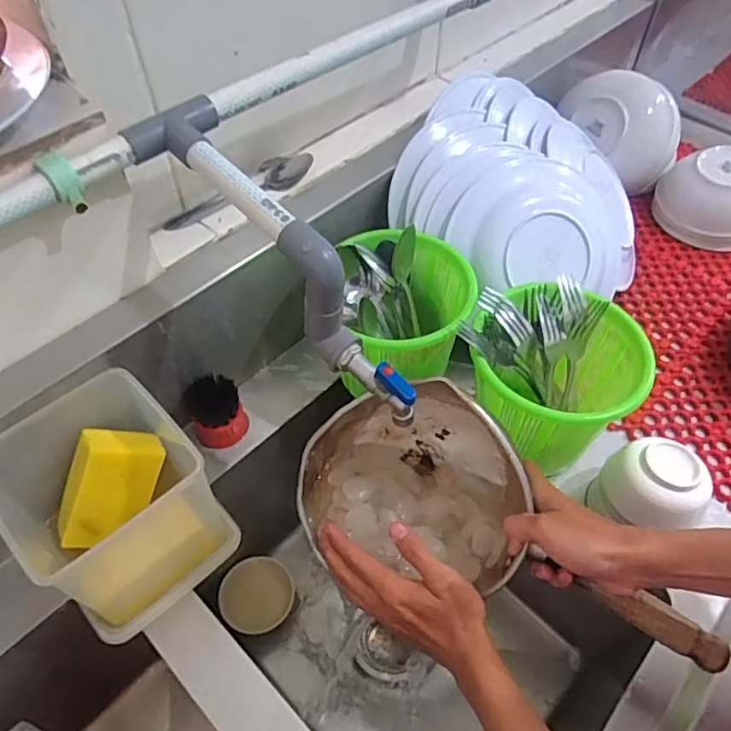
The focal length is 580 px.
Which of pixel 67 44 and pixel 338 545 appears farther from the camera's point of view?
pixel 338 545

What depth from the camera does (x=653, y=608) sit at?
0.43 metres

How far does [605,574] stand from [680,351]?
0.38 m

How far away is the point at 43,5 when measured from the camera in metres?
0.39

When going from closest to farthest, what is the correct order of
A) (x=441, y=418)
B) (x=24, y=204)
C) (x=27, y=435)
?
(x=24, y=204) → (x=27, y=435) → (x=441, y=418)

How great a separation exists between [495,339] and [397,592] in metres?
0.25

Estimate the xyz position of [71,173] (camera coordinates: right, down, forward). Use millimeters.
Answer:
(-203, -133, 402)

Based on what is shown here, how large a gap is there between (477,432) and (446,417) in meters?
0.03

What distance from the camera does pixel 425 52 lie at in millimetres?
1095

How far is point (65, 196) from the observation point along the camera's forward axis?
40.4cm

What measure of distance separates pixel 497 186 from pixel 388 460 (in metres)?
0.32

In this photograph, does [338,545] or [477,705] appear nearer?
[477,705]

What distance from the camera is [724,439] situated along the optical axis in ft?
2.04

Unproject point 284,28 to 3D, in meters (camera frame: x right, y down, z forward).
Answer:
(-0.104, -0.434, 0.749)

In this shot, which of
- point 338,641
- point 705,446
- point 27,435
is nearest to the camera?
point 27,435

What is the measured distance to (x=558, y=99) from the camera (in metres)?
0.77

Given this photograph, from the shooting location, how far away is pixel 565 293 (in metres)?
0.56

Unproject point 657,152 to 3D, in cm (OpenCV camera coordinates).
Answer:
(41.2, -30.1, 82.1)

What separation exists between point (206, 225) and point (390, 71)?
0.30 meters

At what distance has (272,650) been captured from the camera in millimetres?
736

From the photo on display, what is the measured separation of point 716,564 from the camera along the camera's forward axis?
388 mm

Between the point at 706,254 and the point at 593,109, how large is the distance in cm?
24.8

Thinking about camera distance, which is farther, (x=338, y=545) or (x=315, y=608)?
(x=315, y=608)
